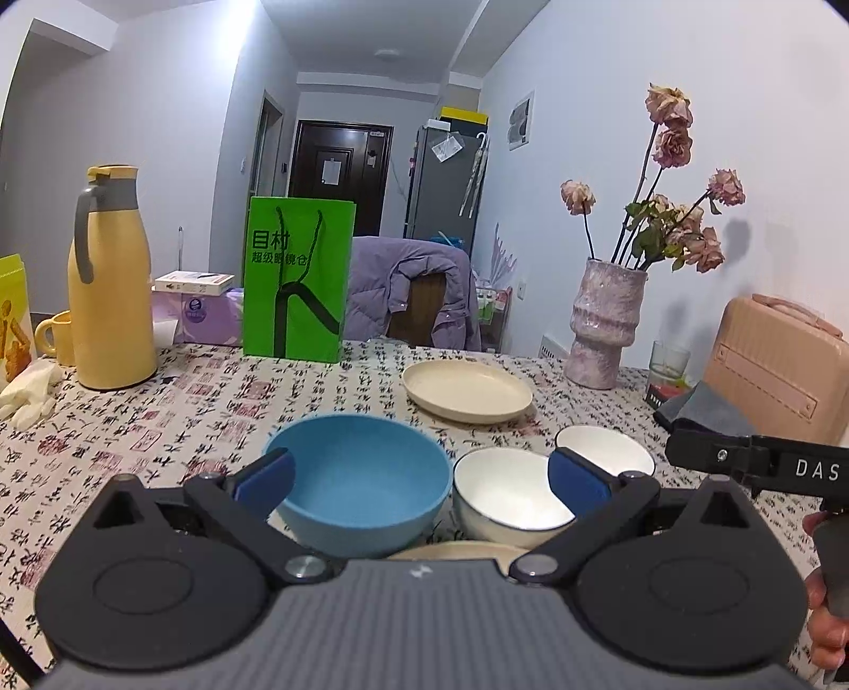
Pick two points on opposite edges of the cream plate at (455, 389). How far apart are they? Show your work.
Real size ≈ 20.2 cm
Edge pixels: (403, 381), (531, 402)
Apparent size = √((531 - 403)² + (402 - 381)²) = 130 px
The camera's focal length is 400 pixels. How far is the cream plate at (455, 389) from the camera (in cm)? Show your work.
Depth = focal length · real size / apparent size = 400 · 20.2 / 130 = 62.2 cm
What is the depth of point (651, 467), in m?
0.36
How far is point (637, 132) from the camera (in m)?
1.08
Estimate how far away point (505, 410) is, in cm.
59.4
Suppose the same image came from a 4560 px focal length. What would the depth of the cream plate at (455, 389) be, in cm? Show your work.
Depth = focal length · real size / apparent size = 4560 · 20.2 / 130 = 708.6 cm
